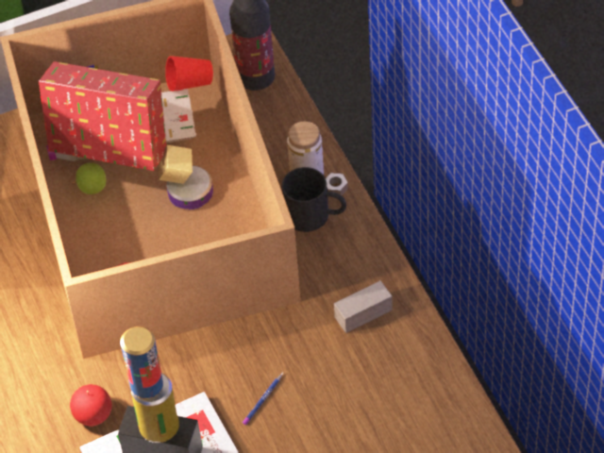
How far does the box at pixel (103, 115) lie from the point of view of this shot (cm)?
Estimated at 350 cm.
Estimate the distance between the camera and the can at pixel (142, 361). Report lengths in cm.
It's roughly 300 cm from the lens.
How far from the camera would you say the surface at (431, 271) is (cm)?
It's 427 cm away.
